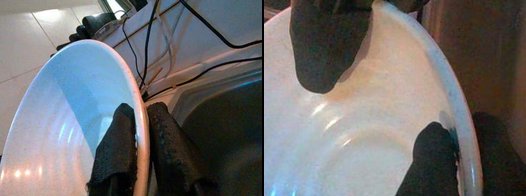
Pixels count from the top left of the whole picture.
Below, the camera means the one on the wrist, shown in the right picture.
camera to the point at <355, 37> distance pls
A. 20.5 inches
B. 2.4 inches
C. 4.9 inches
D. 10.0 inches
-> C. 4.9 inches
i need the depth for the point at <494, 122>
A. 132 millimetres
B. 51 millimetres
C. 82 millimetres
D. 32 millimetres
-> C. 82 millimetres
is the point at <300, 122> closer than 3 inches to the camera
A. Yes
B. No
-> B. No
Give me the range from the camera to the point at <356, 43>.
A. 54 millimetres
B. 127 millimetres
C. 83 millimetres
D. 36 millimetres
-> B. 127 millimetres
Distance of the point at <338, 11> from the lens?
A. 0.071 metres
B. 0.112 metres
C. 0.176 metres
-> B. 0.112 metres
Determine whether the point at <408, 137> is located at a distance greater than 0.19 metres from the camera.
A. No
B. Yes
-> A. No
